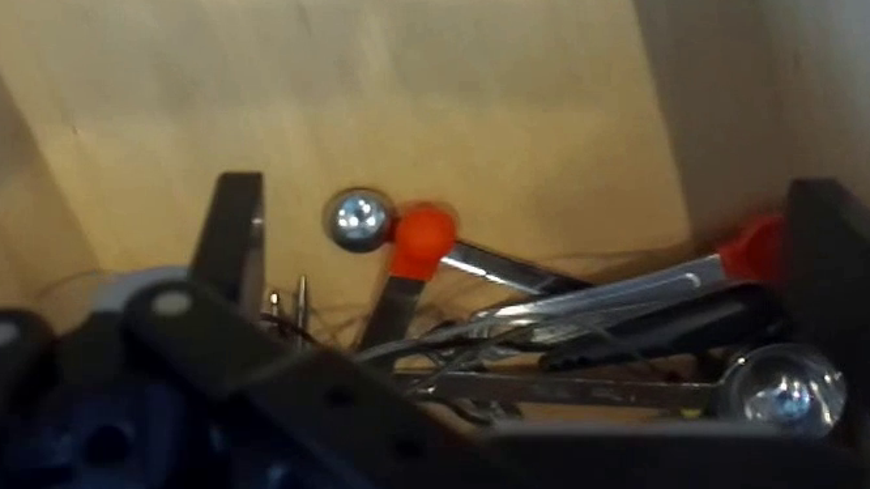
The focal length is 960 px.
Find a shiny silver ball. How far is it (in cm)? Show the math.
Pixel: (359, 208)
Endpoints: (325, 220), (392, 220)
Span in the image = 392 - 325 = 67 px
True span: about 2.1 cm
Distance from the camera = focal length * true span / span in the image = 960 * 2.1 / 67 = 30.1 cm
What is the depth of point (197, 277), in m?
0.12
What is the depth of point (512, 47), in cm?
28.9
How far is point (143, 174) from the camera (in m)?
0.30
